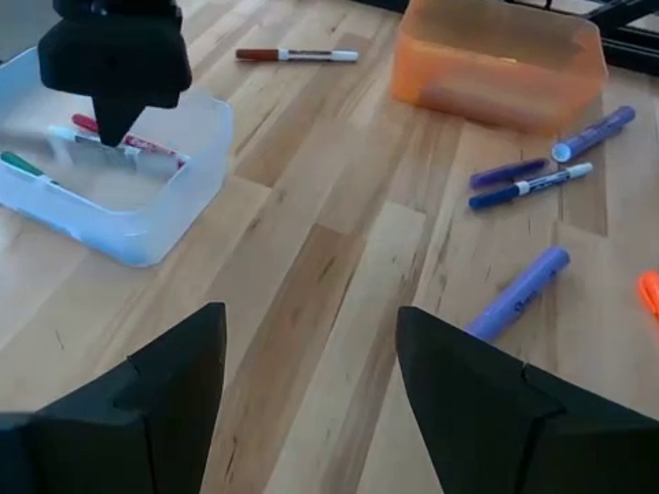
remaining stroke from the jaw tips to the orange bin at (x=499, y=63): 33.6 cm.
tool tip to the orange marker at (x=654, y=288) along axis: 19.2 cm.
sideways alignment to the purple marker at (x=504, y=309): Right by 13.6 cm.
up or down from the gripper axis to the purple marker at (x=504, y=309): Down.
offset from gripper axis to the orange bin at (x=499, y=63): Right by 18.6 cm, up by 7.9 cm.
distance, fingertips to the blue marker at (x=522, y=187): 33.5 cm.
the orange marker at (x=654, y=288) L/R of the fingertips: Right.
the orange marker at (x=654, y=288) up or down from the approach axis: Down.
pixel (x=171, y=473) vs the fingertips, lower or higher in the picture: Lower.
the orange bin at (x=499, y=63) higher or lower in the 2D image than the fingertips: Higher.
